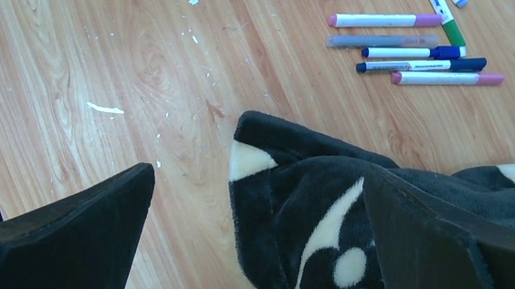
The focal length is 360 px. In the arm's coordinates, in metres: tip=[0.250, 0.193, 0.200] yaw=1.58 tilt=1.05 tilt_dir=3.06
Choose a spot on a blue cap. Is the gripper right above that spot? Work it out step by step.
Blue cap: at (474, 65)
Going straight down, the gripper lands at: (235, 183)
Gap right in the picture ≈ 0.247 m
Gap up in the picture ≈ 0.123 m
Picture right, in the arm's axes = (cos(yaw), sin(yaw)) = (cos(1.58), sin(1.58)) = (-0.009, 1.000)
Picture up, in the arm's axes = (-sin(yaw), cos(yaw)) = (-1.000, -0.009)
Move = gap right · picture right + gap up · picture up = 0.247 · (-0.009, 1.000) + 0.123 · (-1.000, -0.009) = (-0.125, 0.246) m
New position = tip + move = (0.250, 0.193) + (-0.125, 0.246) = (0.125, 0.439) m
Distance to move = √((-0.125)² + 0.246²) = 0.276 m
Lined up (within 0.02 m)? 0.276 ≥ 0.02, so no
